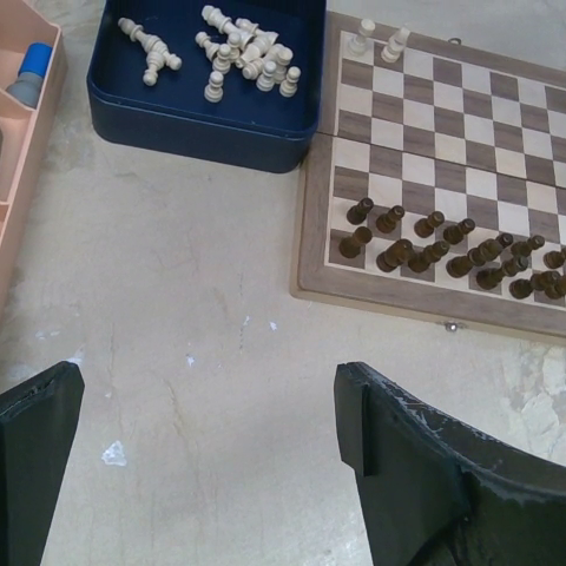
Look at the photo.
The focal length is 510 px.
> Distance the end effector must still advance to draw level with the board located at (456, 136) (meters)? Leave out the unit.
0.336
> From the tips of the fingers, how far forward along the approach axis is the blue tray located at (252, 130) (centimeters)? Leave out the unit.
27.4
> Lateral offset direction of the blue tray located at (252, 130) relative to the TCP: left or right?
right
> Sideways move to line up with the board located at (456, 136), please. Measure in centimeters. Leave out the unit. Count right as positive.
+20.8
